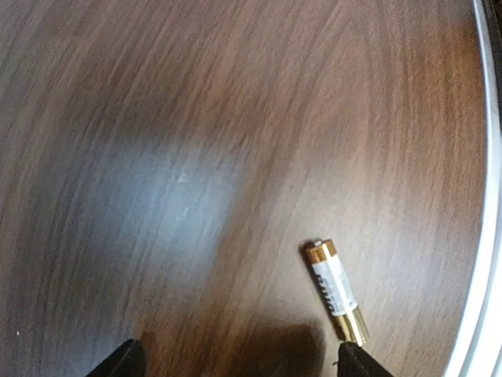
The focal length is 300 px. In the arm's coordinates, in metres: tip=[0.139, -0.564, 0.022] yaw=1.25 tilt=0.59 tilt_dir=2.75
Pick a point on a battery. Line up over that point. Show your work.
Battery: pixel (330, 276)
Where the gripper would land: (239, 348)
Gap right in the image ≈ 0.033 m
Gap up in the image ≈ 0.028 m
Image right, in the arm's axes = (cos(yaw), sin(yaw)) = (cos(1.25), sin(1.25)) = (0.315, 0.949)
Image up, in the arm's axes = (-sin(yaw), cos(yaw)) = (-0.949, 0.315)
Move = gap right · image right + gap up · image up = 0.033 · (0.315, 0.949) + 0.028 · (-0.949, 0.315) = (-0.016, 0.040) m
Goal = tip + move = (0.139, -0.564) + (-0.016, 0.040) = (0.123, -0.524) m
Distance to move = √((-0.016)² + 0.040²) = 0.043 m
Already lined up (within 0.02 m)? 0.043 ≥ 0.02, so no
